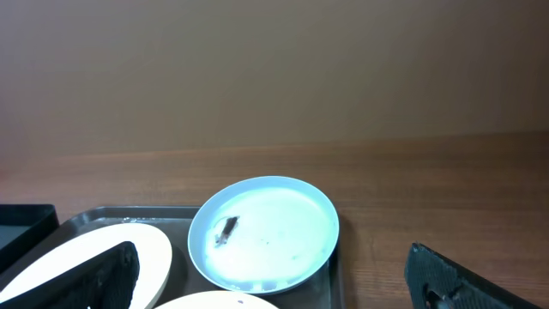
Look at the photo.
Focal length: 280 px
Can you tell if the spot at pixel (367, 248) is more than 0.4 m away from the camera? No.
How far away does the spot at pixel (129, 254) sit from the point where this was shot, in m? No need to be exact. 0.09 m.
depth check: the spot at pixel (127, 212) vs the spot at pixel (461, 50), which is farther The spot at pixel (461, 50).
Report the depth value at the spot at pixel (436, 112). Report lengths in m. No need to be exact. 0.56 m.
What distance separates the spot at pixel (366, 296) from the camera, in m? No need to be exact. 0.28 m.
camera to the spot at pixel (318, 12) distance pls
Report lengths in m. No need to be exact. 0.50 m.
